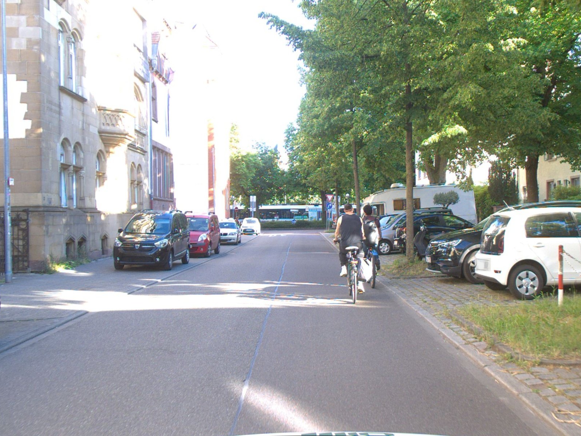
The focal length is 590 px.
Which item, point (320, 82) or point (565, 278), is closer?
point (565, 278)

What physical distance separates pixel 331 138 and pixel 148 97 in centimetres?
945

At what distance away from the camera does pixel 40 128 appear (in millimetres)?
17200

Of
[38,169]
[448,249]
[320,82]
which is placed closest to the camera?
[448,249]

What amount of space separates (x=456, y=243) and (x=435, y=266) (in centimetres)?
95

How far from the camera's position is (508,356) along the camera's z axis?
616 cm

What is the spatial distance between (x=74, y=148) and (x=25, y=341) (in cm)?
1328

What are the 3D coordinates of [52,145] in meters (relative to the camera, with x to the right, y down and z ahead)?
(-7.09, -2.05, 17.83)

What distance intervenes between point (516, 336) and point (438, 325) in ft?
5.22

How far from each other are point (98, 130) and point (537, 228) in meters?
16.9

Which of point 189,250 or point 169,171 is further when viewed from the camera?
point 169,171

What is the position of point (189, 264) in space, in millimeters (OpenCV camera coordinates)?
(-3523, 1550, 20719)

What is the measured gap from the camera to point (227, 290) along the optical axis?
41.0ft

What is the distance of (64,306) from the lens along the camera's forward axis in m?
10.7

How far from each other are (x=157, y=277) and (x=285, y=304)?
690 cm

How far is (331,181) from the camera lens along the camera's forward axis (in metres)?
41.9

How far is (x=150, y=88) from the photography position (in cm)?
3019

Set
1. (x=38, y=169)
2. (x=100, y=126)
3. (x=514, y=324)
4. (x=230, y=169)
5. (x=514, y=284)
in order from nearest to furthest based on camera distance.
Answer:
(x=514, y=324), (x=514, y=284), (x=38, y=169), (x=100, y=126), (x=230, y=169)

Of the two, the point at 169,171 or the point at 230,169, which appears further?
the point at 230,169

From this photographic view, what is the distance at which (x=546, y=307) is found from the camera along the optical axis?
8169 millimetres

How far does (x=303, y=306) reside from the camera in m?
10.0

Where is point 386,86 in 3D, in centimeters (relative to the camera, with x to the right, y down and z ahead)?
(248, -325, 1509)

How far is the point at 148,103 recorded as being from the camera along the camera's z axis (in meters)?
29.9
